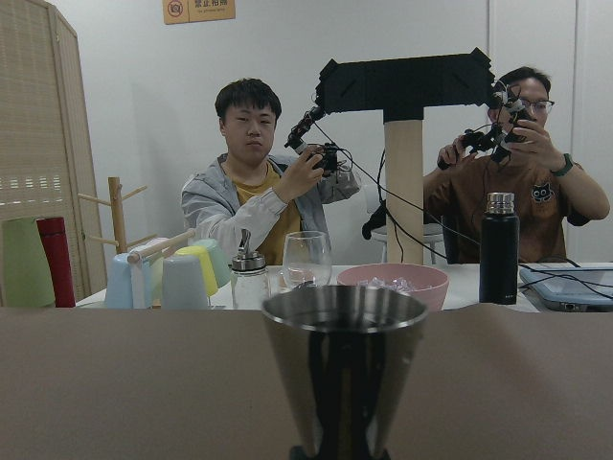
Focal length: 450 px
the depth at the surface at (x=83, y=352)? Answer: ~0.500 m
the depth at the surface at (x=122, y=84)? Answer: ~2.506 m
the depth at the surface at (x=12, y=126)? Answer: ~1.501 m
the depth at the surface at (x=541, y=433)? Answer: ~0.324 m
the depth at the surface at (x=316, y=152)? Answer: ~1.214 m
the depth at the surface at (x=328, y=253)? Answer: ~0.689 m
